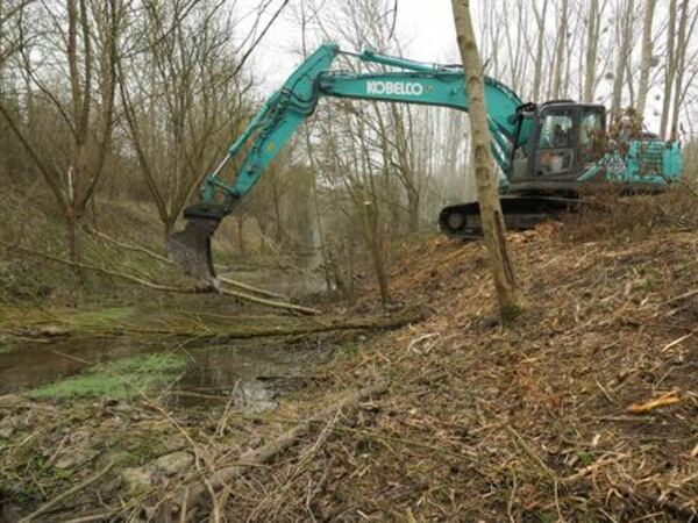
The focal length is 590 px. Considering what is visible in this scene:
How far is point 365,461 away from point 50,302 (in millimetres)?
7632

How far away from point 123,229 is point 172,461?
17.1 m

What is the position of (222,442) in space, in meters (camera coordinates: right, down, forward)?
(-0.92, 1.32, 4.32)

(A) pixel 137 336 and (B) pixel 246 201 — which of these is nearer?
(A) pixel 137 336

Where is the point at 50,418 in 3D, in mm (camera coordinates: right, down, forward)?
(-2531, 1337, 5004)

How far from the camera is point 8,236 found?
1155 centimetres

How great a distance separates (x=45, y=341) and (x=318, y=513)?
4513 mm

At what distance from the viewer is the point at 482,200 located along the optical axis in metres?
5.55

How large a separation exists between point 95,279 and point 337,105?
11.5 metres

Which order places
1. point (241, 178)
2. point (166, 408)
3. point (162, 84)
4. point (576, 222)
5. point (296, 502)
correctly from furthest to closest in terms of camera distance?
point (162, 84), point (241, 178), point (576, 222), point (166, 408), point (296, 502)

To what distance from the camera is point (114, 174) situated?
22203 millimetres

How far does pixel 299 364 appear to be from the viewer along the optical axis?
24.0ft

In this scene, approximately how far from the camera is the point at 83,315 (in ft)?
25.7

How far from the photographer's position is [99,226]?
59.5ft

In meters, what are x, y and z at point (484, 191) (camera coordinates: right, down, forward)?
(1.27, -0.66, 5.52)

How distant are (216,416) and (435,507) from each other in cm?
246

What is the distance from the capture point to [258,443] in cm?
416

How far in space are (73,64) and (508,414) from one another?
995 cm

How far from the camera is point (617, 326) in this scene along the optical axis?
184 inches

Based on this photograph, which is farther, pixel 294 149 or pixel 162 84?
pixel 294 149

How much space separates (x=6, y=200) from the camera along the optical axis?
562 inches

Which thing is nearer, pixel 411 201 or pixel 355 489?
pixel 355 489

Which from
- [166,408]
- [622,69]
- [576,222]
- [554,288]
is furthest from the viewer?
[622,69]
